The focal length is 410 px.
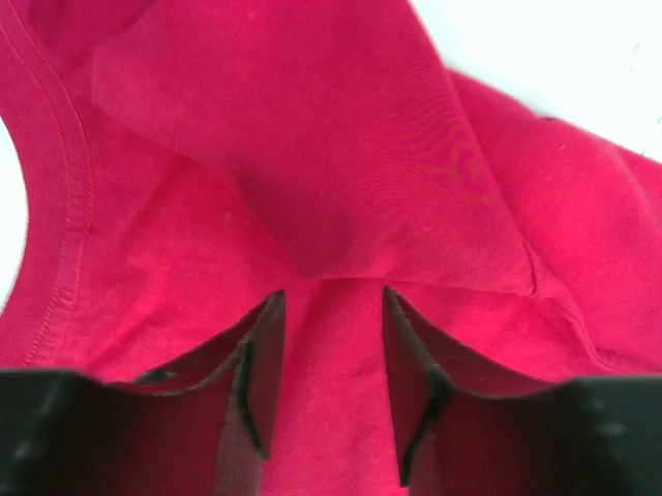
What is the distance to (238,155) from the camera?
0.513 feet

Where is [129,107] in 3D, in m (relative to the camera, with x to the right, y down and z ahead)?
(-0.075, -0.051, 0.145)

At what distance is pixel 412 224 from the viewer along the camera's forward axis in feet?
0.551

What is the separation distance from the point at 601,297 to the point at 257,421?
19.7 centimetres

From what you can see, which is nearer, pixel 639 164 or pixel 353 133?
pixel 353 133

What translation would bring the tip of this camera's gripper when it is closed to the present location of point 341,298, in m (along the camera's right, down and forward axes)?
(0.004, 0.004, 0.038)

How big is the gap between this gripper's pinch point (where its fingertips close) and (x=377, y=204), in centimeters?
4.4

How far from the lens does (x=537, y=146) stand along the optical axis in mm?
170

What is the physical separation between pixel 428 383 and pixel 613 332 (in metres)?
0.204

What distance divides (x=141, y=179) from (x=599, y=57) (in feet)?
0.695

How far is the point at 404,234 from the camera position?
16.8 cm

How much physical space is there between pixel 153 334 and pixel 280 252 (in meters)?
0.067

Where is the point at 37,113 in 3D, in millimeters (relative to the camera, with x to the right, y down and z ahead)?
(-109, -50, 146)

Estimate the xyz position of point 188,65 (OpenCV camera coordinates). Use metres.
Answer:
(-0.053, -0.065, 0.143)

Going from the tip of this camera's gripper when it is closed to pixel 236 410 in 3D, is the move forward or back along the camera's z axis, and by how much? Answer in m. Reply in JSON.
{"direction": "back", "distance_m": 0.078}

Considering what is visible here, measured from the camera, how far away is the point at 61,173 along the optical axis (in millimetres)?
153

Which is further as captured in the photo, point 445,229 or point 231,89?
point 445,229

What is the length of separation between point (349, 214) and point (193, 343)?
0.091 m

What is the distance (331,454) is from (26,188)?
186 millimetres

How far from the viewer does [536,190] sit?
0.591 ft

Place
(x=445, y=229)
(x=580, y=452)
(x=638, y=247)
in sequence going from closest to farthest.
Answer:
(x=580, y=452), (x=445, y=229), (x=638, y=247)

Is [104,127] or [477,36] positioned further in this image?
[477,36]

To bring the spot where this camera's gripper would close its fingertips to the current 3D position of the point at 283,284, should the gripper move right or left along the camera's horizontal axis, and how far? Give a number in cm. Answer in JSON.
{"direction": "left", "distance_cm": 2.2}

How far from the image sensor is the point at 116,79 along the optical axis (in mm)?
140

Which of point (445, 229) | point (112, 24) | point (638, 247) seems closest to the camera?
point (112, 24)

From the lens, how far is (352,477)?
0.722 feet

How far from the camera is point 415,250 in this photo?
0.173m
